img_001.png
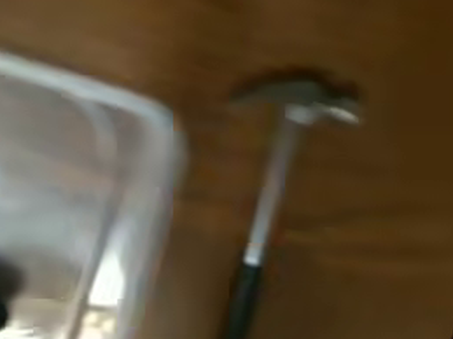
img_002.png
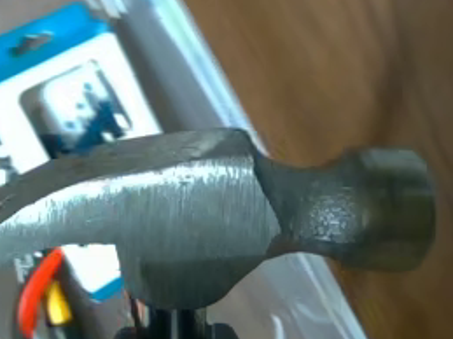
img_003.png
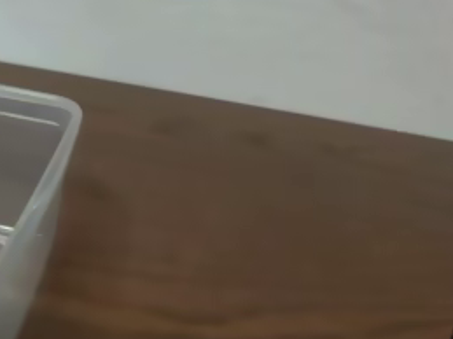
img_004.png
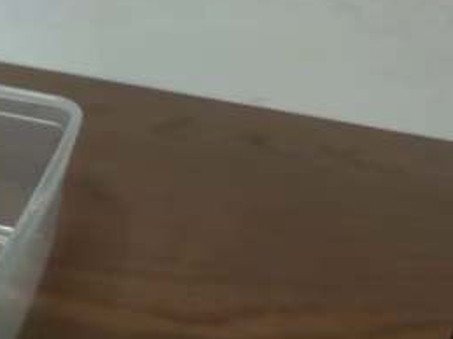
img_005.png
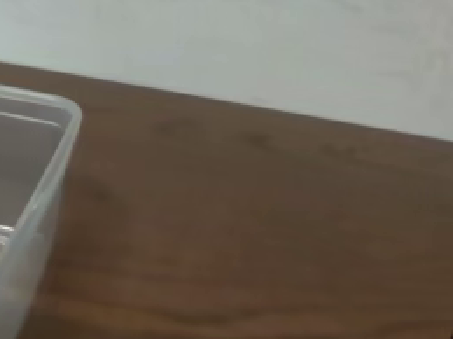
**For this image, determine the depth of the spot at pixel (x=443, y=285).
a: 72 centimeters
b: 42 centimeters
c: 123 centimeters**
b: 42 centimeters

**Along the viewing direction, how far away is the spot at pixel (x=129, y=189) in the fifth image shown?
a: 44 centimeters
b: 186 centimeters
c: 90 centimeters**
a: 44 centimeters

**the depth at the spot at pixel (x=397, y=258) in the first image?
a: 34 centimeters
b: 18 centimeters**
a: 34 centimeters

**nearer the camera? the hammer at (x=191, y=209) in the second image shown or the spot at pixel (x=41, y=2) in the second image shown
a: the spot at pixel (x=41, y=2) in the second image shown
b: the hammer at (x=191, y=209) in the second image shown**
b: the hammer at (x=191, y=209) in the second image shown

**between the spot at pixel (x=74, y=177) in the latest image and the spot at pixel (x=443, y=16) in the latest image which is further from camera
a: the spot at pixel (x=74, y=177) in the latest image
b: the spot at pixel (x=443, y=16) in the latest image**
b: the spot at pixel (x=443, y=16) in the latest image

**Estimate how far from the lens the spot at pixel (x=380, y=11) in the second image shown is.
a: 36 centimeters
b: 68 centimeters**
a: 36 centimeters

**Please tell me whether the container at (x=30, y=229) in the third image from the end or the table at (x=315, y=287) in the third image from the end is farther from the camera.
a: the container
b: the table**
b: the table

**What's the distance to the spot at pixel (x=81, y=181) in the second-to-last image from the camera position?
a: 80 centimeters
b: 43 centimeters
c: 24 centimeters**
b: 43 centimeters

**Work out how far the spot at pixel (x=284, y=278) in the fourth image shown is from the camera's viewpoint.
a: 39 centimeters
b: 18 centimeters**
a: 39 centimeters

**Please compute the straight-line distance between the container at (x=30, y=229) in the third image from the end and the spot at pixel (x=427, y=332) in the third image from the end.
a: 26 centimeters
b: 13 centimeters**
a: 26 centimeters

